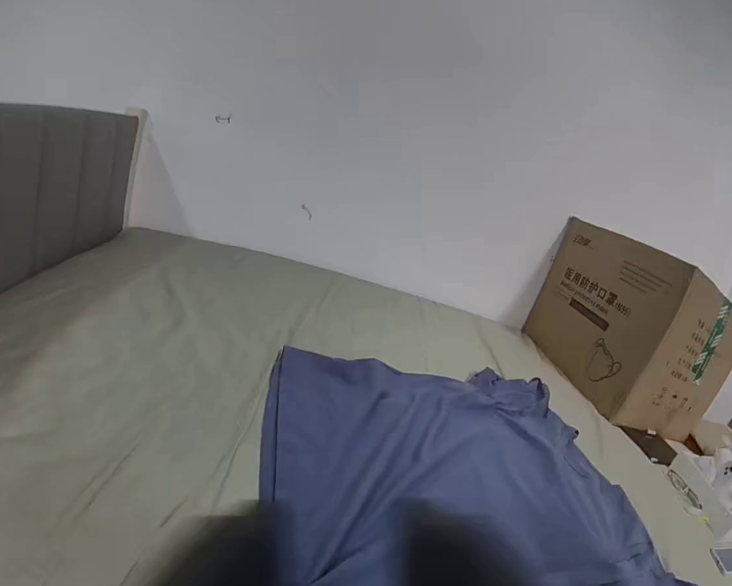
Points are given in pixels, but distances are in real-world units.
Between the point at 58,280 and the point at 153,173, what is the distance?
583 mm

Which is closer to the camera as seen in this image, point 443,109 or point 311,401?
point 311,401

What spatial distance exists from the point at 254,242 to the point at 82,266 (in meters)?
0.57

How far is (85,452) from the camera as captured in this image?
0.29 meters

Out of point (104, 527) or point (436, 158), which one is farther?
point (436, 158)

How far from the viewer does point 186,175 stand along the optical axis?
1065 millimetres

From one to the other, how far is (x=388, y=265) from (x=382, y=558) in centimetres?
102.8

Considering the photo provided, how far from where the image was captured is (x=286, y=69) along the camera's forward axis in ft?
3.30

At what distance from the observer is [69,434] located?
297mm

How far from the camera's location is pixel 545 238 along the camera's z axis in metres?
1.31

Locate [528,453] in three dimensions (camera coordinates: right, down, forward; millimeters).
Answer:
(286, 266, 561)

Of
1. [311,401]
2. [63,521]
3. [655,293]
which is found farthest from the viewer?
[655,293]

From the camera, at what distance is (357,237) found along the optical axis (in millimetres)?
1219

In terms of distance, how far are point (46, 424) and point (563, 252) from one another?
153.2 cm

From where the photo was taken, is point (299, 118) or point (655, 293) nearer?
point (655, 293)

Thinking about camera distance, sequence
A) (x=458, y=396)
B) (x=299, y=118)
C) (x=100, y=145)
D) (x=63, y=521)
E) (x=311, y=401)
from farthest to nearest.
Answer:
(x=299, y=118)
(x=100, y=145)
(x=458, y=396)
(x=311, y=401)
(x=63, y=521)

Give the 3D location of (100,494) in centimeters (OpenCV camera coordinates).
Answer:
(-25.2, 18.3, 25.3)

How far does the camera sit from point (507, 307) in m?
1.38

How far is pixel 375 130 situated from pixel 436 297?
0.61 metres

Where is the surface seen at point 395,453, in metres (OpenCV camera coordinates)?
(0.042, 0.215, 0.467)

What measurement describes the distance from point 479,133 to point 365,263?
0.59 m

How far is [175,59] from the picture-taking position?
0.93 m

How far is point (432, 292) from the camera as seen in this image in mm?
1321
